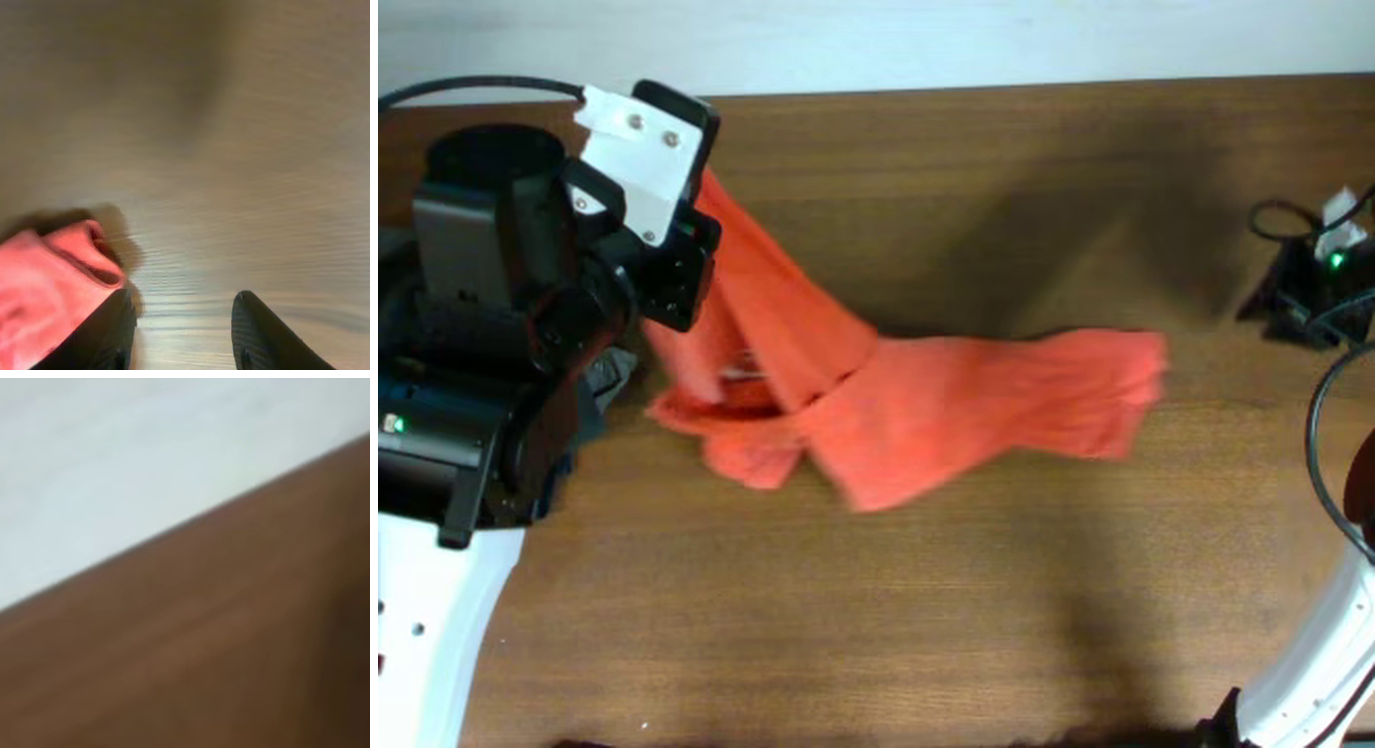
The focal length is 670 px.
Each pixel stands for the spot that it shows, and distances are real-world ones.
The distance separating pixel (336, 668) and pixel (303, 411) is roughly 254 millimeters.
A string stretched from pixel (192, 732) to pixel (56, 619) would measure 171 millimeters.
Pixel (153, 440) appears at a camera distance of 586 millimeters.
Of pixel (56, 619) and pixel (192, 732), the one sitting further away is pixel (56, 619).
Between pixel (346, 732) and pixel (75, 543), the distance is 288 millimeters.
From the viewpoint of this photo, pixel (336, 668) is 554 millimeters away.
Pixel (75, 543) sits 615 millimeters from the camera.
